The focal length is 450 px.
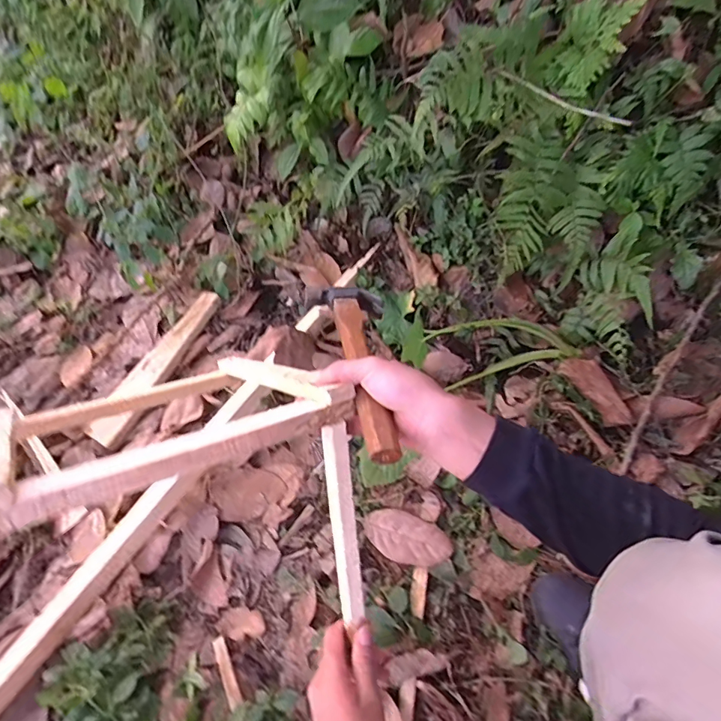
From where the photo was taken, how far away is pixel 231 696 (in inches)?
23.09

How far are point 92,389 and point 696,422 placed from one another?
1004 millimetres

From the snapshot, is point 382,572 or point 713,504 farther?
point 382,572

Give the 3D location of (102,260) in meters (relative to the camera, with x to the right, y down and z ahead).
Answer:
(-0.588, -0.228, 1.032)

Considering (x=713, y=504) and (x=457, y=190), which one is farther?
(x=457, y=190)

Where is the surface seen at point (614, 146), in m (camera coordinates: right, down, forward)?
(0.329, -0.277, 0.588)

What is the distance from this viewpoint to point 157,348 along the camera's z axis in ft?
2.898

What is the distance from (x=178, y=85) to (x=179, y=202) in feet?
1.049

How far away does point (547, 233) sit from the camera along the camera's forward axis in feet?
2.113

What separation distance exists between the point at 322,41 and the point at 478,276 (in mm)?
490

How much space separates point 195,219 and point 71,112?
57.6cm

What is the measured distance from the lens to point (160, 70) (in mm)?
1110

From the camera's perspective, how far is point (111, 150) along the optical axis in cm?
119.9

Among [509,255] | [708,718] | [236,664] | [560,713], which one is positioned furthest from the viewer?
[509,255]

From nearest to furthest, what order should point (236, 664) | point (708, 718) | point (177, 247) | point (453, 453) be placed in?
1. point (708, 718)
2. point (453, 453)
3. point (236, 664)
4. point (177, 247)

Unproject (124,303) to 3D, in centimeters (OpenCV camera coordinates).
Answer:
(-51.5, -12.5, 99.0)

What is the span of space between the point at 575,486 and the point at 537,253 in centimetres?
41.1

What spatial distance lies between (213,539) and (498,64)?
77.3cm

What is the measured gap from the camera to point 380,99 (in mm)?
736

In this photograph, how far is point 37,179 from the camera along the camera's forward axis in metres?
1.232

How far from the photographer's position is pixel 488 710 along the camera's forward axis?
1.778 ft

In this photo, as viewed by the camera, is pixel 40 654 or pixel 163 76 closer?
pixel 40 654

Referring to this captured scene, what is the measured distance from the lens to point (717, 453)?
58.6cm
